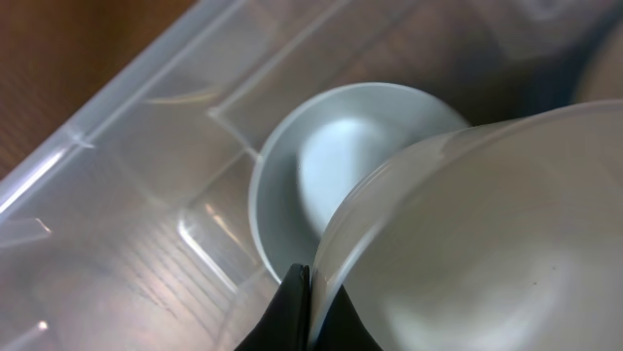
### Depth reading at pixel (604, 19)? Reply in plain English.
Relative to the camera, pixel (604, 19) sits at a depth of 0.213 m.

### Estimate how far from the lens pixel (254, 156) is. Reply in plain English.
The distance between the camera and pixel (254, 156) comes out to 0.214 m.

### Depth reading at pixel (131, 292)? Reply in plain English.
Along the camera's viewing axis, pixel (131, 292) is 0.216 m out.

